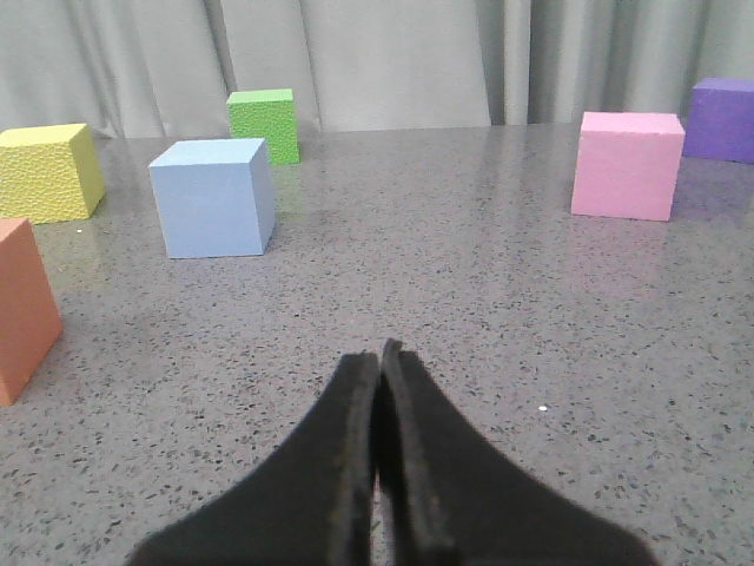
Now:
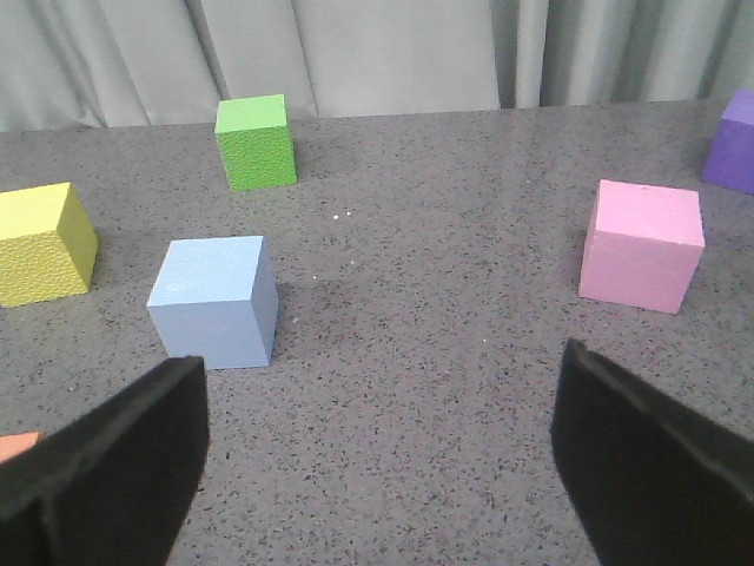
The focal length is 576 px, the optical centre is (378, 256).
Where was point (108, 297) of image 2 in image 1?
[108, 221]
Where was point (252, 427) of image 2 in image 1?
[242, 288]
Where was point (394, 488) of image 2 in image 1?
[385, 320]
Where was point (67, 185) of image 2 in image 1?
[84, 124]
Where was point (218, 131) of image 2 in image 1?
[229, 104]
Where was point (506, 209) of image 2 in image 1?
[498, 172]
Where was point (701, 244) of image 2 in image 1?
[682, 132]
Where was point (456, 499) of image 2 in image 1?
[450, 325]
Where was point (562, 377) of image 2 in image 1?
on the gripper
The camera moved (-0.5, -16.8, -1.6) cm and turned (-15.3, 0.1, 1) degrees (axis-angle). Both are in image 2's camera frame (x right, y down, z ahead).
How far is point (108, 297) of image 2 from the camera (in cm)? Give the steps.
Same point in image 1: (108, 221)
Lens distortion: small
Without the rotation = (108, 221) rotated by (15.3, -0.1, -1) degrees = (90, 65)
Parallax in y = 65 - 297 = -232 px
Pixels from centre = 65 - 256 = -191 px
Depth = (focal length × move down - pixels from centre × move ahead) / parallax = (576 × (-16.8) - (-191) × (-1.6)) / (-232) = (-9676.8 - 305.6) / (-232) = -9982.4 / (-232) = 43.0 cm
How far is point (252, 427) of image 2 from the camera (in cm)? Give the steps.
Same point in image 1: (242, 288)
Lens distortion: small
Without the rotation = (242, 288) rotated by (15.3, -0.1, -1) degrees = (237, 135)
Parallax in y = 135 - 427 = -292 px
Pixels from centre = 135 - 256 = -121 px
Depth = (focal length × move down - pixels from centre × move ahead) / parallax = (576 × (-16.8) - (-121) × (-1.6)) / (-292) = (-9676.8 - 193.6) / (-292) = -9870.4 / (-292) = 33.8 cm
